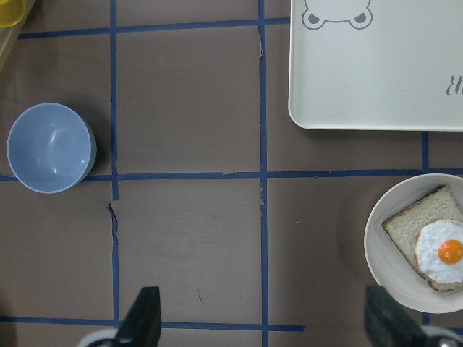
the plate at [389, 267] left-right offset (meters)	0.219 to the right
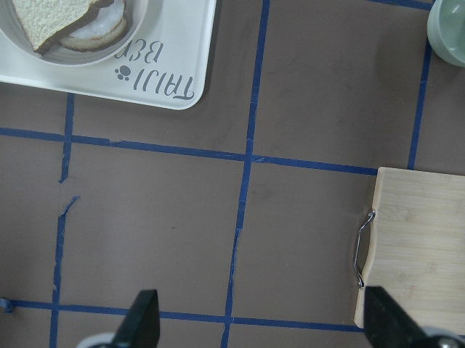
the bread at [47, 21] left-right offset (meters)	0.238 to the left
